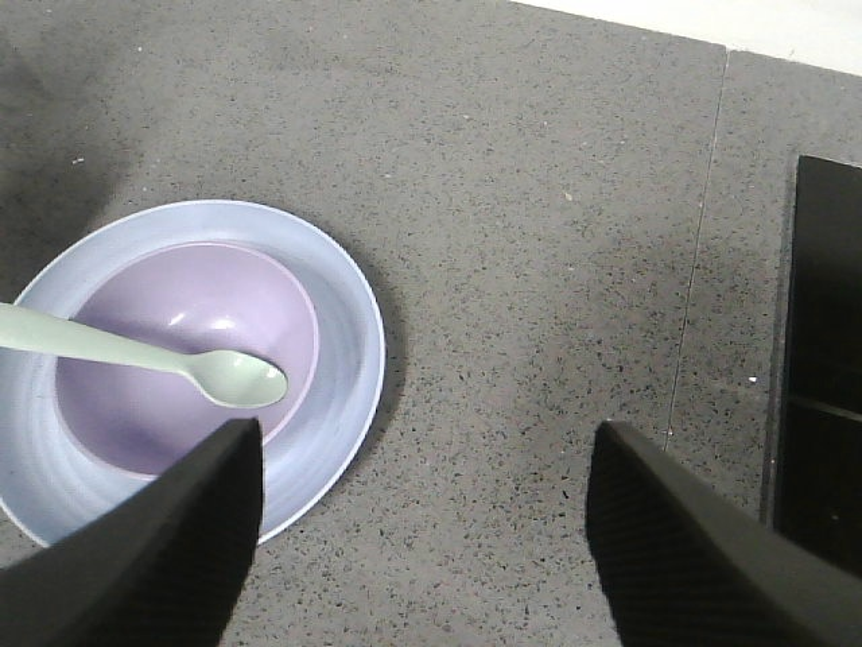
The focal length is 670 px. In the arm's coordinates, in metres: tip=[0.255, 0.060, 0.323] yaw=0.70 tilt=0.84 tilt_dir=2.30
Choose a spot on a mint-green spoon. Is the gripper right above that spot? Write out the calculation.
Mint-green spoon: pixel (232, 378)
Where the gripper would land: (429, 578)
Offset right in the image ≈ -0.112 m
Offset up in the image ≈ 0.101 m
Image right, in the arm's axes = (cos(yaw), sin(yaw)) = (cos(0.70), sin(0.70)) = (0.765, 0.644)
Image up, in the arm's axes = (-sin(yaw), cos(yaw)) = (-0.644, 0.765)
Move = offset right × image right + offset up × image up = -0.112 × (0.765, 0.644) + 0.101 × (-0.644, 0.765) = (-0.151, 0.005) m
Goal = tip + move = (0.255, 0.060) + (-0.151, 0.005) = (0.104, 0.065) m
Length of the move = √((-0.151)² + 0.005²) = 0.151 m
Lined up (within 0.02 m)? 0.151 ≥ 0.02, so no
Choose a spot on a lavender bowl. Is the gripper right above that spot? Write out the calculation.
Lavender bowl: pixel (195, 297)
Where the gripper would land: (429, 578)
Offset right in the image ≈ -0.142 m
Offset up in the image ≈ 0.152 m
Image right, in the arm's axes = (cos(yaw), sin(yaw)) = (cos(0.70), sin(0.70)) = (0.765, 0.644)
Image up, in the arm's axes = (-sin(yaw), cos(yaw)) = (-0.644, 0.765)
Move = offset right × image right + offset up × image up = -0.142 × (0.765, 0.644) + 0.152 × (-0.644, 0.765) = (-0.207, 0.025) m
Goal = tip + move = (0.255, 0.060) + (-0.207, 0.025) = (0.048, 0.085) m
Length of the move = √((-0.207)² + 0.025²) = 0.209 m
Lined up (within 0.02 m)? 0.209 ≥ 0.02, so no
